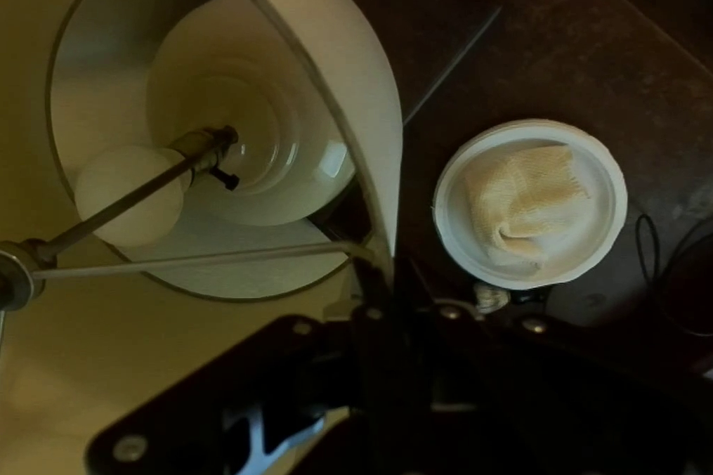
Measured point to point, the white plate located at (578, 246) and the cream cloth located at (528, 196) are 0.12 metres apart.
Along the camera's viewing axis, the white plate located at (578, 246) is 0.76 metres out.
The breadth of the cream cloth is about 0.16 metres.
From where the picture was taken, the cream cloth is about 0.72 metres away.
